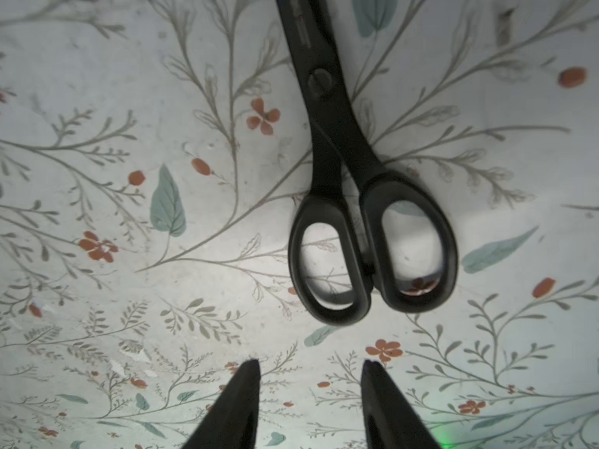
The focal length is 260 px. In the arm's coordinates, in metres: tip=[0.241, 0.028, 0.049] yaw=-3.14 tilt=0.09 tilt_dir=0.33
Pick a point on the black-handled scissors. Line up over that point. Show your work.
Black-handled scissors: pixel (338, 142)
Spot straight below the gripper: (322, 286)
Error right in the image ≈ 0.005 m
Error up in the image ≈ 0.071 m
Image right, in the arm's axes = (cos(yaw), sin(yaw)) = (cos(-3.14), sin(-3.14)) = (-1.000, -0.002)
Image up, in the arm's axes = (-sin(yaw), cos(yaw)) = (0.002, -1.000)
Move = error right · image right + error up · image up = 0.005 · (-1.000, -0.002) + 0.071 · (0.002, -1.000) = (-0.005, -0.071) m
Target = tip + move = (0.241, 0.028) + (-0.005, -0.071) = (0.236, -0.043) m
Length of the move = √((-0.005)² + (-0.071)²) = 0.071 m
Lined up already (within 0.02 m)? 0.071 ≥ 0.02, so no
